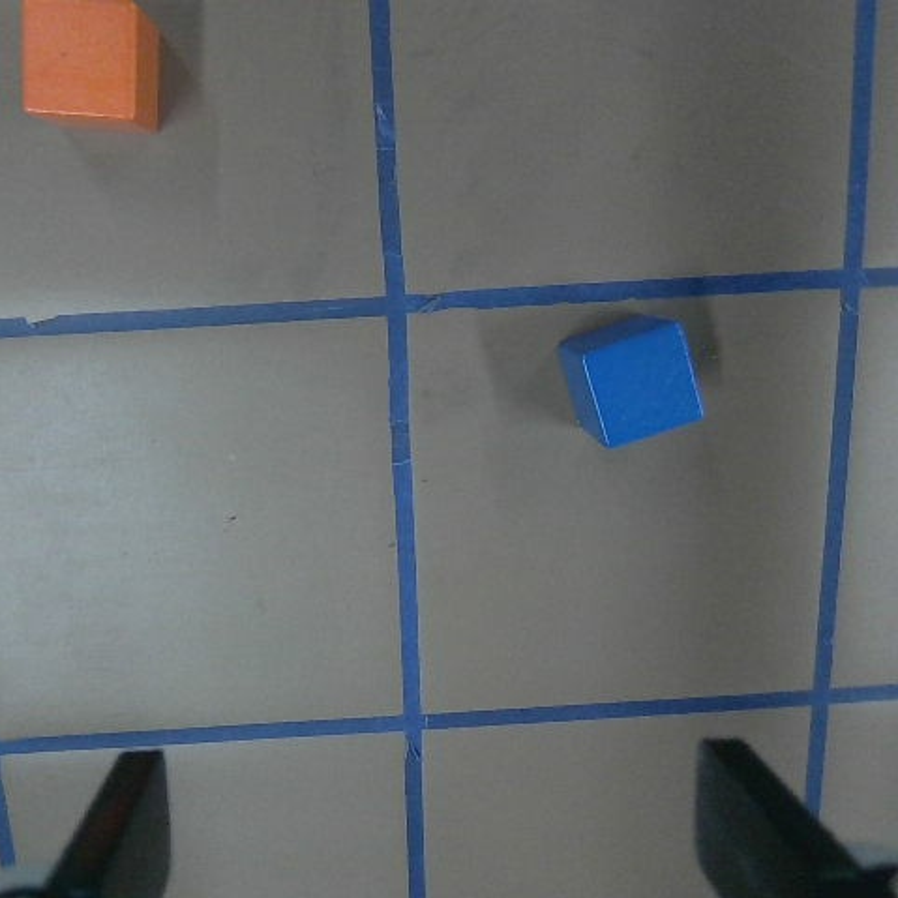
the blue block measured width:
5.9 cm
